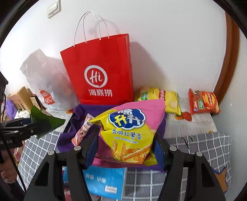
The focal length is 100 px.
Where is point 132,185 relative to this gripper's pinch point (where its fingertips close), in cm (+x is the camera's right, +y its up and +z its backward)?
(1.7, -17.2, -5.3)

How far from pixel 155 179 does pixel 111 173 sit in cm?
12.2

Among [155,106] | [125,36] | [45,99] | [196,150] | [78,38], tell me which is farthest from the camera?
[45,99]

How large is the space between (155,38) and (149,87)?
21.3 cm

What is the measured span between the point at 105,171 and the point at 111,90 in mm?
246

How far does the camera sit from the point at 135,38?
280 mm

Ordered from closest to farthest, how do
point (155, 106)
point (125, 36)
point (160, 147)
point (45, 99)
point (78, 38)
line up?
point (160, 147) → point (155, 106) → point (125, 36) → point (78, 38) → point (45, 99)

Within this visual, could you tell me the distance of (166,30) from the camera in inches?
9.31

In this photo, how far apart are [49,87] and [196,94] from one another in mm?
630

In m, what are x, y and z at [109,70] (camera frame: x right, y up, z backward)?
(-0.047, 0.101, -0.265)

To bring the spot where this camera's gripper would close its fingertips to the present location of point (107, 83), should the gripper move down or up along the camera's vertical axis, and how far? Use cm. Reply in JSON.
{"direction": "up", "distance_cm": 10.7}

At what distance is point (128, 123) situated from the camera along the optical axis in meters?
0.090

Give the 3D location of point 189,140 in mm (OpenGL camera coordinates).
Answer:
(212, -117, -246)

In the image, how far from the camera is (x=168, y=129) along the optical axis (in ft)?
0.982

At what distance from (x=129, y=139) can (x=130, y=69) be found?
245mm

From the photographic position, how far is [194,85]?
0.365 meters

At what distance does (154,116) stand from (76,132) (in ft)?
0.913

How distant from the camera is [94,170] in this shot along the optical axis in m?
0.170

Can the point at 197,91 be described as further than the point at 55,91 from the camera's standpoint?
Yes

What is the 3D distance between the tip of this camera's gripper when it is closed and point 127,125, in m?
0.044

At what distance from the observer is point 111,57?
0.233m

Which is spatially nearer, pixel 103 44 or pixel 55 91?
pixel 103 44

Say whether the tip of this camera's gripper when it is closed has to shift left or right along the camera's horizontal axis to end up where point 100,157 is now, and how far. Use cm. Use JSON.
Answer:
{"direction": "left", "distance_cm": 3.0}

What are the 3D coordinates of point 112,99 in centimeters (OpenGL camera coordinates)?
(-4.9, 2.0, -34.6)

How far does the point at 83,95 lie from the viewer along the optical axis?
14.17 inches

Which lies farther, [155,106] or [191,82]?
[191,82]

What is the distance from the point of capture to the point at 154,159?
0.297 feet
